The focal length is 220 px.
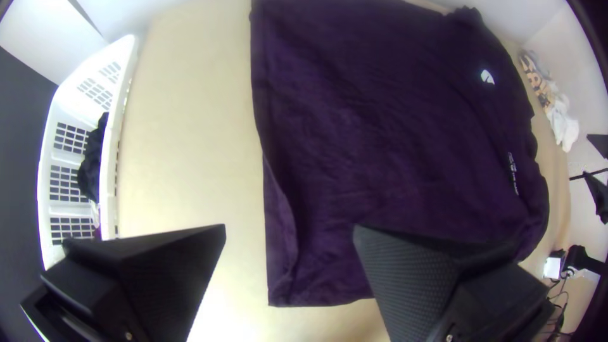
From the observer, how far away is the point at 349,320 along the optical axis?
0.738 ft

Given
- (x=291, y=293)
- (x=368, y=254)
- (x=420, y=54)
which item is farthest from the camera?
(x=420, y=54)

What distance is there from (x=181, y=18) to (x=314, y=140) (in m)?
0.361

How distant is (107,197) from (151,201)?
0.272 feet

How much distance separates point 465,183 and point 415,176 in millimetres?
93

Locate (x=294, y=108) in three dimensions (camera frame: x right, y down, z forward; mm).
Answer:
(8, -82, 261)

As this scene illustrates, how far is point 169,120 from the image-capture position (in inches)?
10.73

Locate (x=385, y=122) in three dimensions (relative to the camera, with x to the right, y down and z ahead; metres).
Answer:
(0.123, -0.067, 0.253)

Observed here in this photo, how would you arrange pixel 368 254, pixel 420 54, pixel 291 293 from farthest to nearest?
pixel 420 54 > pixel 291 293 > pixel 368 254

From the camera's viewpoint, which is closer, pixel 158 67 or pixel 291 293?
pixel 291 293

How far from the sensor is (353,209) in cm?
23.9

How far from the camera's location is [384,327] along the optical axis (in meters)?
0.220

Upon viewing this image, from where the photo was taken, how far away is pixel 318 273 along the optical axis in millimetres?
230

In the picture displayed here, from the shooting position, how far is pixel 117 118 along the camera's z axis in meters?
0.267

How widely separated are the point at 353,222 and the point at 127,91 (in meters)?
0.410

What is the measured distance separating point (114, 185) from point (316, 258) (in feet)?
1.019

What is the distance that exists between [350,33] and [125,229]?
454mm

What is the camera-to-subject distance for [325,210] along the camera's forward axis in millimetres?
241

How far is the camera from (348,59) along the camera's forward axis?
0.884 ft

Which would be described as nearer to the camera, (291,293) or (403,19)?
(291,293)

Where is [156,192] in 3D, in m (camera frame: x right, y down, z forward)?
(-0.180, 0.023, 0.258)

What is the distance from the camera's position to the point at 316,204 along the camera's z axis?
0.242 m

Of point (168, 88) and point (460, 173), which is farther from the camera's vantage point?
point (168, 88)
